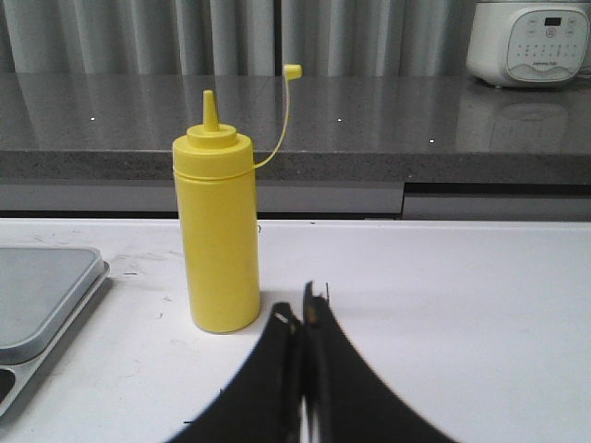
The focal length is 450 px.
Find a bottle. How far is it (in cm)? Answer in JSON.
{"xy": [212, 157], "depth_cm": 32.9}
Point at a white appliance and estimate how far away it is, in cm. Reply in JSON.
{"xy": [526, 43], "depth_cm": 86.1}
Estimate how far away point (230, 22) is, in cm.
109.7
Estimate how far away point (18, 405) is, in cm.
32.4
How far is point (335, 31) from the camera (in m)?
1.078
